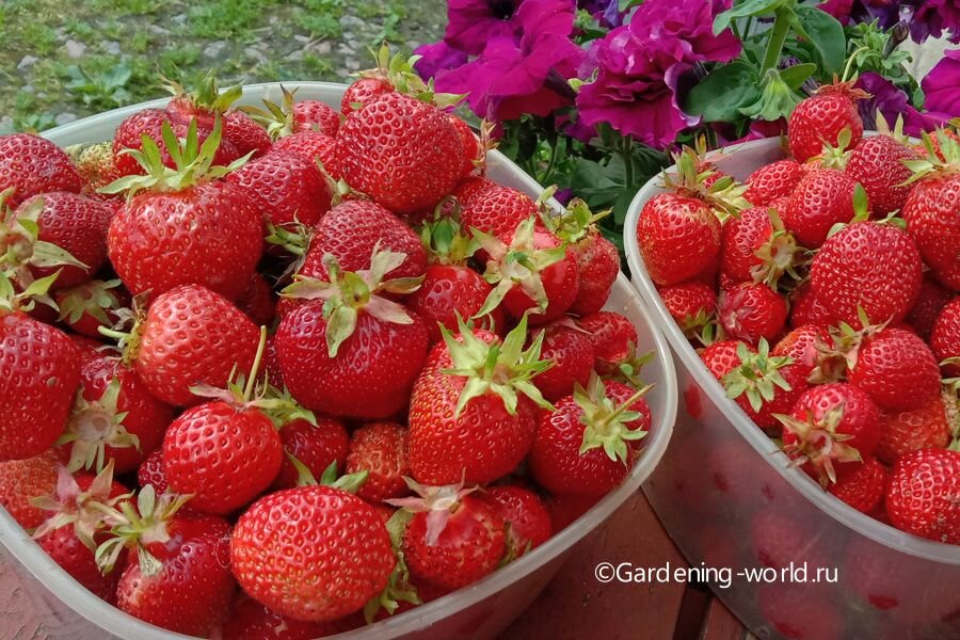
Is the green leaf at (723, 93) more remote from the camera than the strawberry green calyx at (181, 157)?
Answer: Yes.
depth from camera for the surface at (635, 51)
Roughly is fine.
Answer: 19 inches from the camera.
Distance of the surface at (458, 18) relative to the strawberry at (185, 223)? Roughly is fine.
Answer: Roughly 9 inches in a straight line.
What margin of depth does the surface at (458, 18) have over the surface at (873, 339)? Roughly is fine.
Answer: The surface at (458, 18) is farther by 5 inches.
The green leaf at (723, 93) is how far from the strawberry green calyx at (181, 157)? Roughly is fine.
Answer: Around 9 inches.
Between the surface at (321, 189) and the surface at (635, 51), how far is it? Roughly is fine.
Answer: Somewhere around 6 inches.
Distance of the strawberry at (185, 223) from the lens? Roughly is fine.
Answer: I'd estimate 14 inches.
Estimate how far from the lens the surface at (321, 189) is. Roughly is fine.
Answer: About 15 inches from the camera.
